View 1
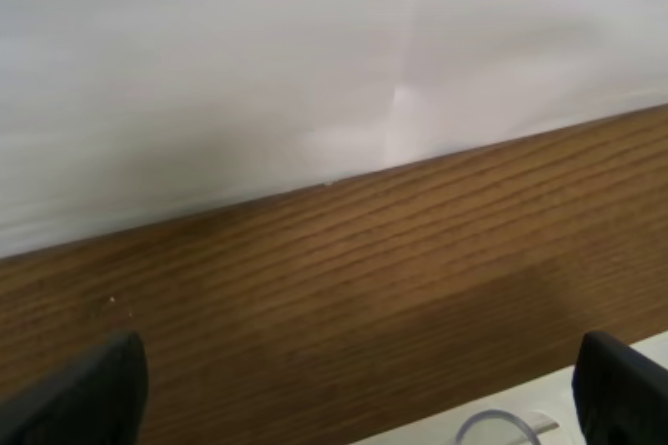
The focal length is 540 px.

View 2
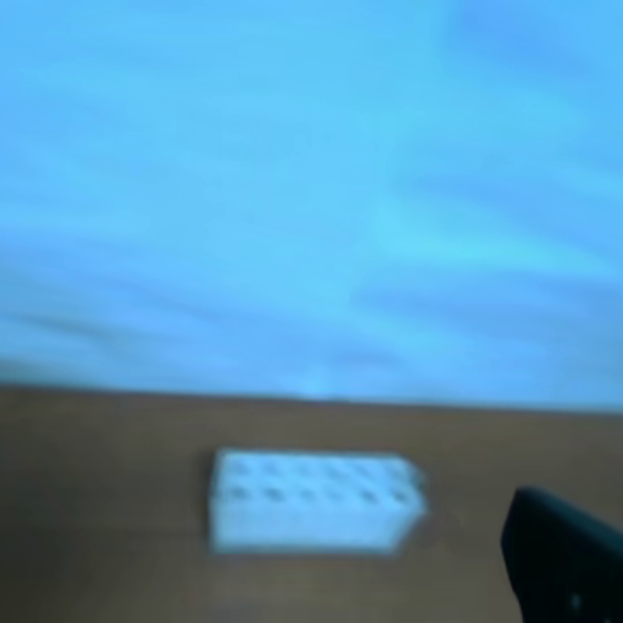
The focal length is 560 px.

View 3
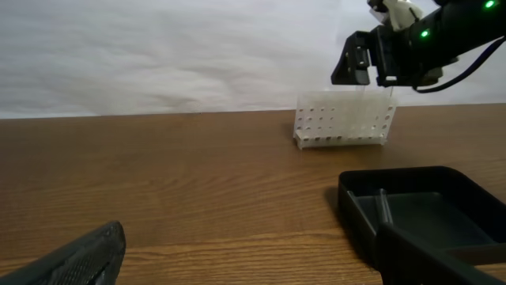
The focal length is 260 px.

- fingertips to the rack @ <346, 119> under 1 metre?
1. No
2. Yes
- 2.
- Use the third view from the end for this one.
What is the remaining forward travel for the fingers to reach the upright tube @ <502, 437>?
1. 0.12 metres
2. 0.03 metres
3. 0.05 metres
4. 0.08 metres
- 4.
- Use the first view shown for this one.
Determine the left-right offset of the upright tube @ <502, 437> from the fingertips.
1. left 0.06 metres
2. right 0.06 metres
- 2.
